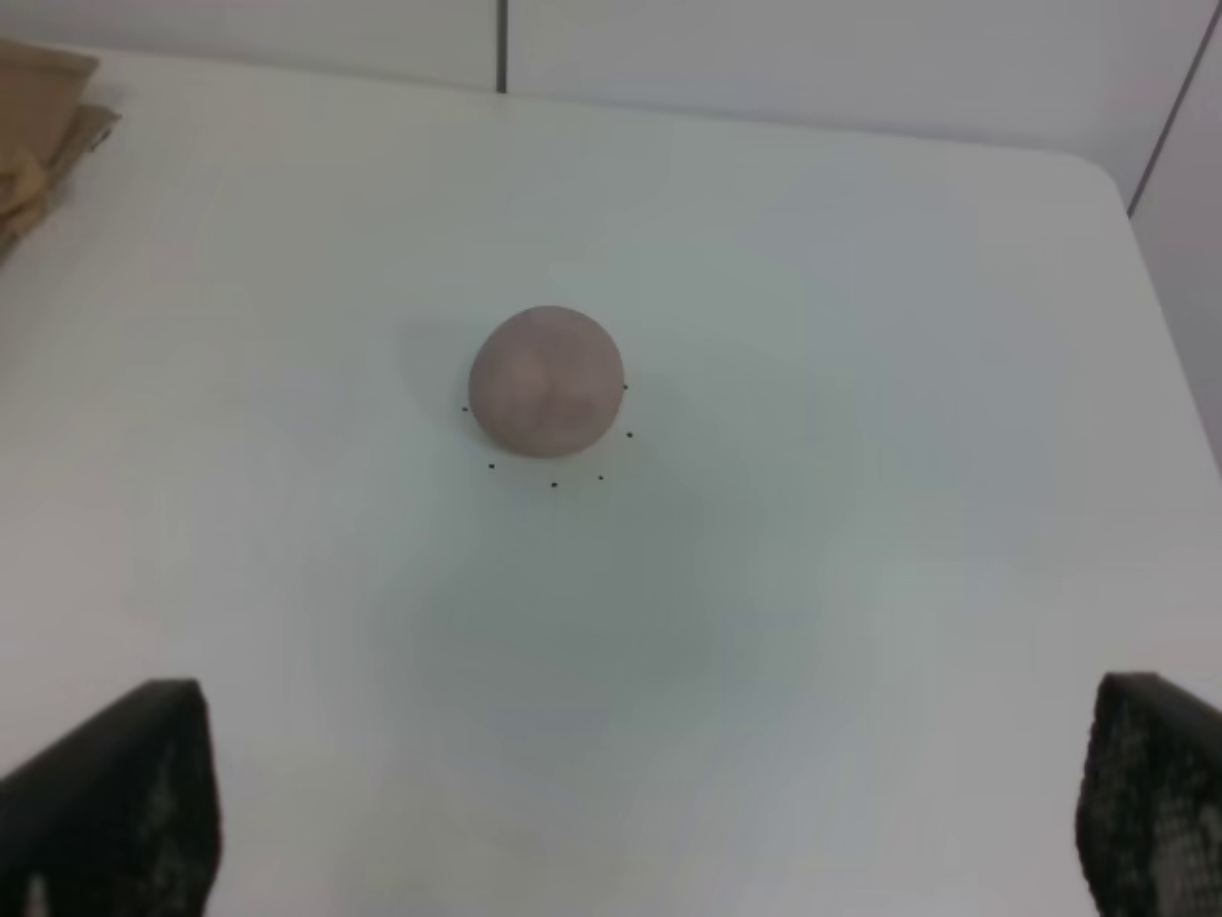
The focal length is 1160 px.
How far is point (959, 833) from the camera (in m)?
0.40
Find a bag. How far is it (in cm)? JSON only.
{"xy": [39, 115], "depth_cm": 57.6}
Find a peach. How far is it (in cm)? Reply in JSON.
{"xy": [550, 379], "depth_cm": 47.9}
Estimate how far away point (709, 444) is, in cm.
51.0
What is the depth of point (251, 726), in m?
0.41
